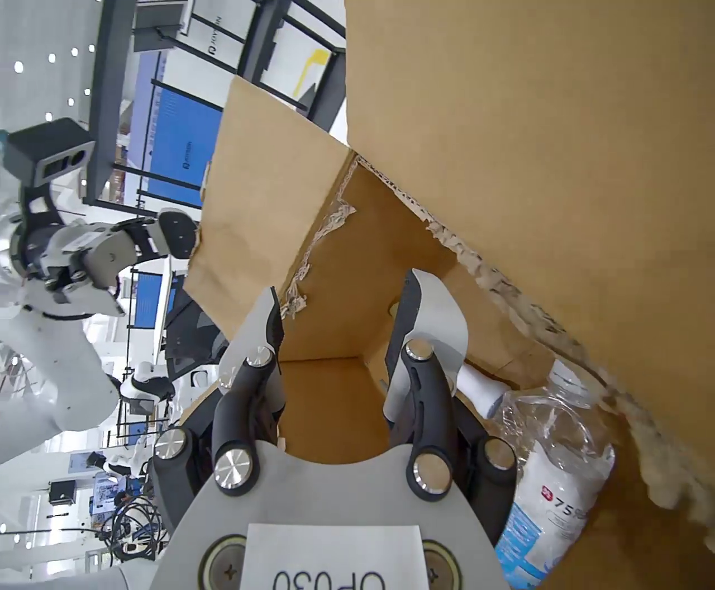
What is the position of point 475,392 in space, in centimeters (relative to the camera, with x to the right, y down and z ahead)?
(10.7, 8.0, 20.6)

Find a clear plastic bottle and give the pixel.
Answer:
(550, 464)

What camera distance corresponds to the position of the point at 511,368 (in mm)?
212

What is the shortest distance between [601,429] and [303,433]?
218 millimetres

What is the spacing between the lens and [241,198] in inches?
8.29

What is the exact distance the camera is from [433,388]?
0.231 ft

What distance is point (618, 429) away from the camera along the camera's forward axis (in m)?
0.146

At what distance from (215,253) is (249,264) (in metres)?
0.052

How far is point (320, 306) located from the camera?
0.246 metres

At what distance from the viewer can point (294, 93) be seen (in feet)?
6.959

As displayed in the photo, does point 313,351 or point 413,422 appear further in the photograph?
point 313,351

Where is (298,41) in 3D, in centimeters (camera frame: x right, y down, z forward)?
(-33.0, -211.9, 213.8)

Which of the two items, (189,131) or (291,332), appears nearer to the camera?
(291,332)

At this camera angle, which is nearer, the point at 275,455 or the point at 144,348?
the point at 275,455

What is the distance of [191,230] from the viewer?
0.936 feet

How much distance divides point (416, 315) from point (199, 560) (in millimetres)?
81

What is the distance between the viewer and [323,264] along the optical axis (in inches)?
8.20

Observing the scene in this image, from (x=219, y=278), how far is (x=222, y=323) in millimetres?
47
